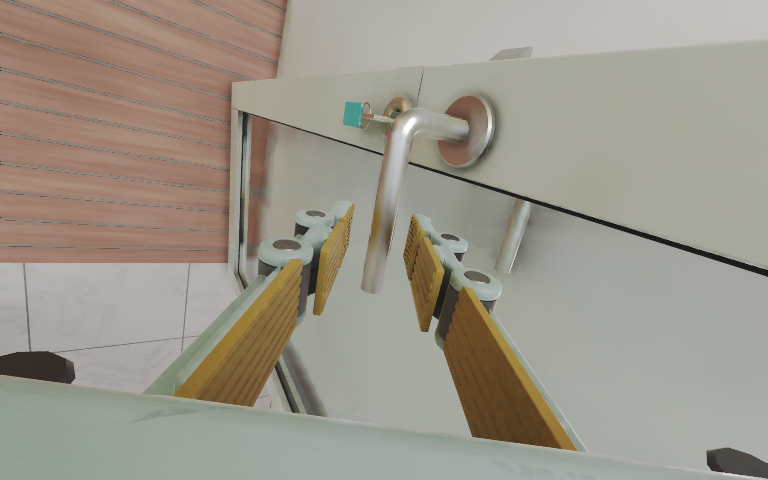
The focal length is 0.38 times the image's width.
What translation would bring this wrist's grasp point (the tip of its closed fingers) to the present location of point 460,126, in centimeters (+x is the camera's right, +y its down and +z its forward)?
(5.2, -7.4, 0.2)

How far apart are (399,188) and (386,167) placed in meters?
0.015

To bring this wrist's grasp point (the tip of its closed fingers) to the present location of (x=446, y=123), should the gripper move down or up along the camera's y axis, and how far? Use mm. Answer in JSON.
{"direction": "up", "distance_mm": 73}

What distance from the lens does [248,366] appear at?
0.265ft

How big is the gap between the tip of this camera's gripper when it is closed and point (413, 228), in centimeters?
2.4

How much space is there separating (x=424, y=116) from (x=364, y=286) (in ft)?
0.380

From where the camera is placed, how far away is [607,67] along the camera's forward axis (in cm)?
14.6

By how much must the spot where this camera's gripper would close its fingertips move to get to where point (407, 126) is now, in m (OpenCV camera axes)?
(0.017, -0.067, -0.019)

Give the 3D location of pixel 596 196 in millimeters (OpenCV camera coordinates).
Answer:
(103, -21, 152)

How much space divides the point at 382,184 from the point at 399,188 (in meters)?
0.011

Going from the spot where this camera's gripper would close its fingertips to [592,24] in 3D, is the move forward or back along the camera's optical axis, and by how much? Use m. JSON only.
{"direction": "forward", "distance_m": 0.072}

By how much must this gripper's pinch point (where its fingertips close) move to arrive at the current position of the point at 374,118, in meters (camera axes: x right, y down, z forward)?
(-0.005, -0.099, 0.053)

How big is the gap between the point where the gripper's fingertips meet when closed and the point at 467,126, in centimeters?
9.5

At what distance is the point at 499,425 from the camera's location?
8.2 centimetres

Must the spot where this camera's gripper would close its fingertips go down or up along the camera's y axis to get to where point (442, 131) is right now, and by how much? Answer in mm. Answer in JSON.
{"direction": "up", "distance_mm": 69}

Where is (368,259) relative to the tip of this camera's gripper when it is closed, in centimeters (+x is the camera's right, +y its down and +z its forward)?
(-0.7, 1.2, 1.0)

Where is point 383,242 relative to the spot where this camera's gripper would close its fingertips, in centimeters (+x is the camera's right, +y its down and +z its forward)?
(0.3, 0.1, 0.3)

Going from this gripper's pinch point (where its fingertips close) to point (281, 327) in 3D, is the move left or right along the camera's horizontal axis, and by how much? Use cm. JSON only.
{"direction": "left", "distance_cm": 3.1}

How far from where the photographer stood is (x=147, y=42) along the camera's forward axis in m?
0.853

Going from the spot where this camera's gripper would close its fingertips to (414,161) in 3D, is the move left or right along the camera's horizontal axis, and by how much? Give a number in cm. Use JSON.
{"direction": "right", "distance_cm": 2.9}
